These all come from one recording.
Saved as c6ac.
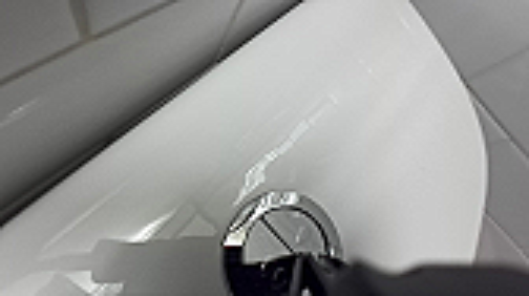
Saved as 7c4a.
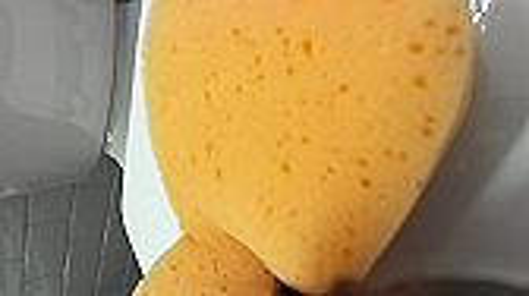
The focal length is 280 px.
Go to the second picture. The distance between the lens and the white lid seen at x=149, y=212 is 26.7 centimetres.
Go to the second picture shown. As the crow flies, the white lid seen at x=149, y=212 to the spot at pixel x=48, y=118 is 20.5 centimetres.
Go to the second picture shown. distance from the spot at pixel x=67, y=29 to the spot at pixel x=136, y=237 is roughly 25.6 centimetres
